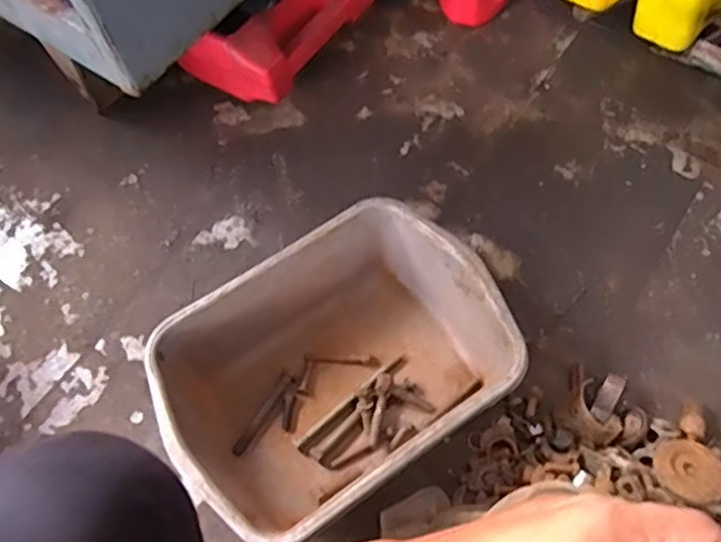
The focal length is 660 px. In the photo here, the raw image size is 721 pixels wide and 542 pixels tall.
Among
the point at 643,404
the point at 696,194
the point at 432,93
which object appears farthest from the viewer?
the point at 432,93

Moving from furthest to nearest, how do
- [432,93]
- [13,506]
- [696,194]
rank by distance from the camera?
[432,93], [696,194], [13,506]

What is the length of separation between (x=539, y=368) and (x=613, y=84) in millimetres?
423

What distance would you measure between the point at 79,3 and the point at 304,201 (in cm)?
34.0

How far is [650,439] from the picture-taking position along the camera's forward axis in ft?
2.168

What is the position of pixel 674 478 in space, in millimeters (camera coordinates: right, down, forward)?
(305, 201, 616)

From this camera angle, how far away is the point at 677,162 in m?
0.834

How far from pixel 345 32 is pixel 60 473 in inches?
31.72

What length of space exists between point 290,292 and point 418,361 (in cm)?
16.6

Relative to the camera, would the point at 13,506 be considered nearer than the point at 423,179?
Yes

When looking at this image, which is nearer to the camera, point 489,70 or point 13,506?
point 13,506

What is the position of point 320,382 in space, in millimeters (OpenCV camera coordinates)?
(-45, 127, 744)

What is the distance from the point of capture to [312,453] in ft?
2.297

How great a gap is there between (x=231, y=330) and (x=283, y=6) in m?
0.442

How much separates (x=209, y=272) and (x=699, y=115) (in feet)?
2.192

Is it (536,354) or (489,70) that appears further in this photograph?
(489,70)

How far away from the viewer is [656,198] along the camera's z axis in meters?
0.814

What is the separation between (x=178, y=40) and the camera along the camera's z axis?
73.4 cm

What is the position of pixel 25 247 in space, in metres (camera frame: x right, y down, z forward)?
(-0.421, -0.029, 0.846)

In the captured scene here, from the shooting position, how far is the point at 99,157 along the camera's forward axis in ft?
3.008

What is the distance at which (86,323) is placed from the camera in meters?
0.797

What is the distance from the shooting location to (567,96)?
2.938 ft

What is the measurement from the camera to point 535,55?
92.8cm
